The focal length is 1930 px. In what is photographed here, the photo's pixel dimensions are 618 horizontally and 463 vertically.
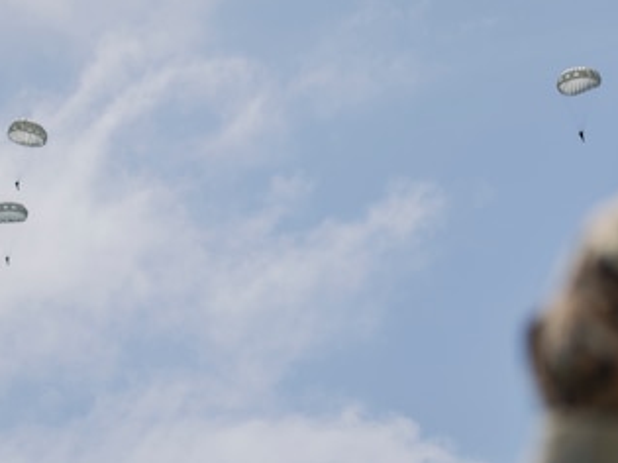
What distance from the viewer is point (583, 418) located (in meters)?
4.30

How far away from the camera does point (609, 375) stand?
4.29m

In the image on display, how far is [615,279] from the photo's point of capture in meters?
4.40

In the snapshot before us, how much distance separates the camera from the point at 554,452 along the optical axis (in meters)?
4.28

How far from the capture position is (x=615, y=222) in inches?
177

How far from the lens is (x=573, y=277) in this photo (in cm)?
448
